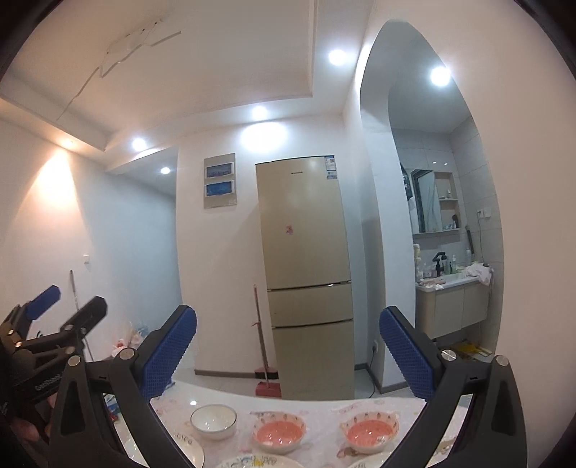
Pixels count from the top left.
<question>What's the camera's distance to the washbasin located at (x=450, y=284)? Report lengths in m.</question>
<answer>Approximately 1.294 m.</answer>
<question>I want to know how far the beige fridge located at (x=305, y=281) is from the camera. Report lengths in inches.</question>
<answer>Approximately 52.1 in.</answer>
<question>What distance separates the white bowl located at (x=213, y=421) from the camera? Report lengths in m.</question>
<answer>Approximately 0.420 m.</answer>
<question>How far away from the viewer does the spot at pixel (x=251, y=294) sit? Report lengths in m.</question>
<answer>Approximately 1.841 m.</answer>
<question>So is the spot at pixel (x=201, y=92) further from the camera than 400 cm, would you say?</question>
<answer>No.</answer>
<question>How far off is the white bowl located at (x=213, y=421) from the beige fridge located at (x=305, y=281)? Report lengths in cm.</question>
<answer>Approximately 98.5 cm.</answer>
